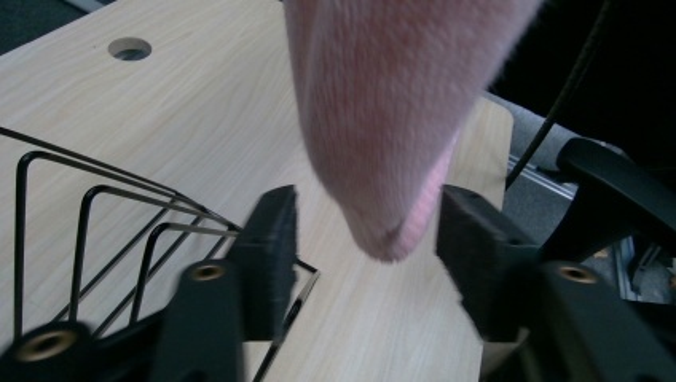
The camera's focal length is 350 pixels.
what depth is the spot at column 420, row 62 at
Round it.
8 cm.
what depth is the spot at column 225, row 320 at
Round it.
6 cm.
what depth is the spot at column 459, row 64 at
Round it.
9 cm.
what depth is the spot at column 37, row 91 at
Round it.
37 cm.
